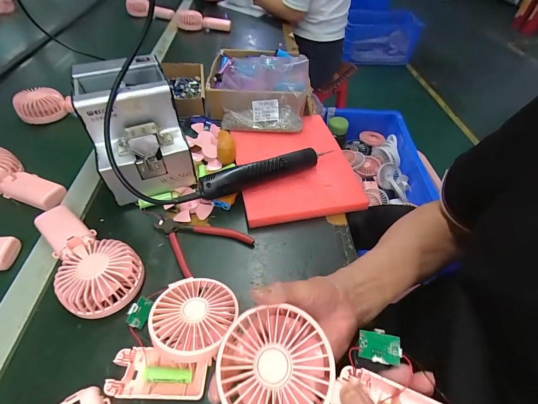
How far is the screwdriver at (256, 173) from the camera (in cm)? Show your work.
Opposite edges: (200, 191), (330, 151)
Physical size parallel to the image plane ≈ 22.0 cm
Apparent size = √((330 − 200)² + (191 − 151)²) = 136 px
Focal length ≈ 280 px
Distance = focal length × physical size / apparent size = 280 × 22.0 / 136 = 45.3 cm
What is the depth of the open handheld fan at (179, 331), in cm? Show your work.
Opposite edges: (204, 277), (149, 399)
Physical size parallel to the image plane ≈ 13.9 cm
Apparent size = √((204 − 149)² + (399 − 277)²) = 134 px
Distance = focal length × physical size / apparent size = 280 × 13.9 / 134 = 29.0 cm
